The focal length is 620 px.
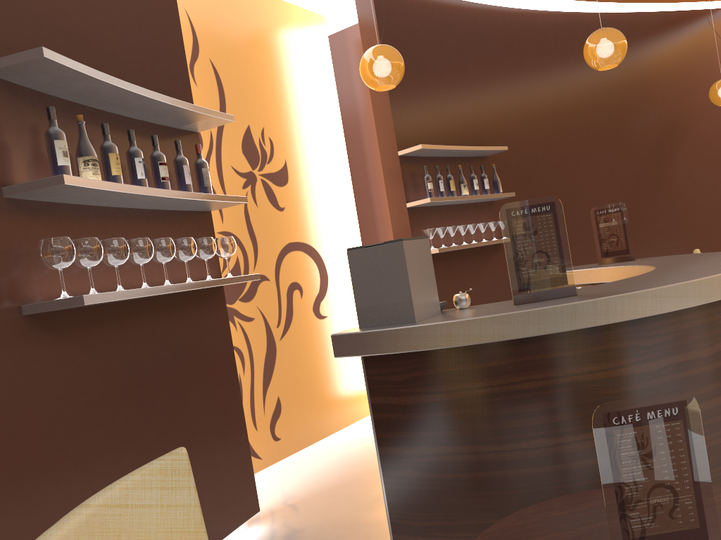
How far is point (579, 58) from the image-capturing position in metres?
6.96

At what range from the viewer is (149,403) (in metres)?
2.82

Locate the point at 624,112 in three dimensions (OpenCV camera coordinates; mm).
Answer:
(3026, -1806, 7164)

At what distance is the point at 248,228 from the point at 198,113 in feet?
5.74

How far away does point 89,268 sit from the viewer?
2.40 meters

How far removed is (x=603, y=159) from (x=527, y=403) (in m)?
5.40

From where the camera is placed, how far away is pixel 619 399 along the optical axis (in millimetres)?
2339

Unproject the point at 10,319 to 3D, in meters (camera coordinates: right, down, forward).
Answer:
(-1.20, 0.17, 2.14)

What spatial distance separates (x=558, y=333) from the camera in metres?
2.33

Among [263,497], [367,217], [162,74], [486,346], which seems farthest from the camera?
[367,217]

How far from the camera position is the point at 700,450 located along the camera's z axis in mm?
1205

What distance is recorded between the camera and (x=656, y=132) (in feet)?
24.0

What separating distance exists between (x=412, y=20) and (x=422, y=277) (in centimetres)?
383

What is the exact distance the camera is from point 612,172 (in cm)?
705

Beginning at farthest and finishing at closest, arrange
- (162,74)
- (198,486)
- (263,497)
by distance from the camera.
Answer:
(263,497) > (162,74) > (198,486)

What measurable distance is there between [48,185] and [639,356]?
2228 mm

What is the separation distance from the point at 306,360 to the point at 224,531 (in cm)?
205

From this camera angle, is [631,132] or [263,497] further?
[631,132]

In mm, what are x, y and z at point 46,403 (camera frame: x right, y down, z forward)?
(-1127, 479, 2243)

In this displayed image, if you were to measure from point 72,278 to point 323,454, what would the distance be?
2774 mm

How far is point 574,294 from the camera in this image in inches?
99.5

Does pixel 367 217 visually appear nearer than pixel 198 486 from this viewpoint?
No

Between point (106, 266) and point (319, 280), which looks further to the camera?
point (319, 280)
